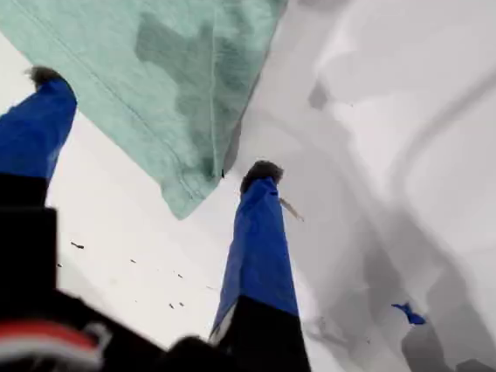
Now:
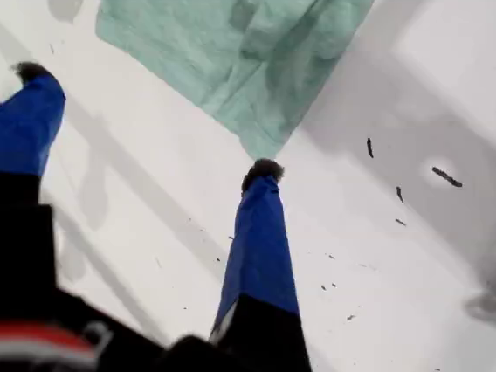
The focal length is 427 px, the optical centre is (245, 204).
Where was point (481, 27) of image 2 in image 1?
[307, 71]
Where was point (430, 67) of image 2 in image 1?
[258, 104]
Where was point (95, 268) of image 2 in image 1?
out of view
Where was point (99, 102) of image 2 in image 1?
out of view
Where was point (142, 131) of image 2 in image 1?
out of view
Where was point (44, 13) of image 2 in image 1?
out of view
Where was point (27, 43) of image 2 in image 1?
out of view
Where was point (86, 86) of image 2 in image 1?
out of view
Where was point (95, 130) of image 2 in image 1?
out of view
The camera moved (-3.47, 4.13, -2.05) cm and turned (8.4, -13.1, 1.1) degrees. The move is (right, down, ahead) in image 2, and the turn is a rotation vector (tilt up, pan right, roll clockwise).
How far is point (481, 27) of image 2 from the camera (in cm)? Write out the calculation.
Match in image 1: (307, 71)
Lens distortion: small
Without the rotation = (307, 71) rotated by (-8.4, 13.1, -1.1) degrees = (406, 129)
Disparity in y = 129 - 27 = 102 px
Pixels from centre = 129 - 204 = -75 px
Depth = (focal length * move down - pixels from centre * move ahead) / disparity = (427 * 4.13 - (-75) * (-2.05)) / 102 = (1763.51 - 153.75) / 102 = 1609.76 / 102 = 15.8 cm
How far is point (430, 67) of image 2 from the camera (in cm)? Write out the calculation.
Match in image 1: (258, 104)
Lens distortion: small
Without the rotation = (258, 104) rotated by (-8.4, 13.1, -1.1) degrees = (355, 165)
Disparity in y = 165 - 67 = 98 px
Pixels from centre = 165 - 204 = -39 px
Depth = (focal length * move down - pixels from centre * move ahead) / disparity = (427 * 4.13 - (-39) * (-2.05)) / 98 = (1763.51 - 79.95) / 98 = 1683.56 / 98 = 17.2 cm
